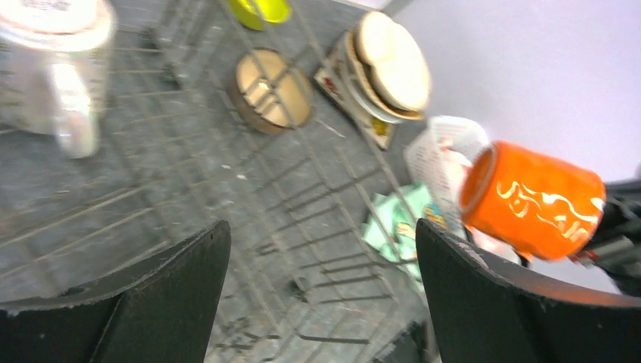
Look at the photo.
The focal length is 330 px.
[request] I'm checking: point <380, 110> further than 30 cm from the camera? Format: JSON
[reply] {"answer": true}
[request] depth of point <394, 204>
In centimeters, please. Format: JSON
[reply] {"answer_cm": 61.4}
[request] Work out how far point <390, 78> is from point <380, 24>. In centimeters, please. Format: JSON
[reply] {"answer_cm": 11.7}
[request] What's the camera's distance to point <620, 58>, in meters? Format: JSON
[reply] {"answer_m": 0.623}
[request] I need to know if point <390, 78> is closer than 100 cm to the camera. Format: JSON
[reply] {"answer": true}
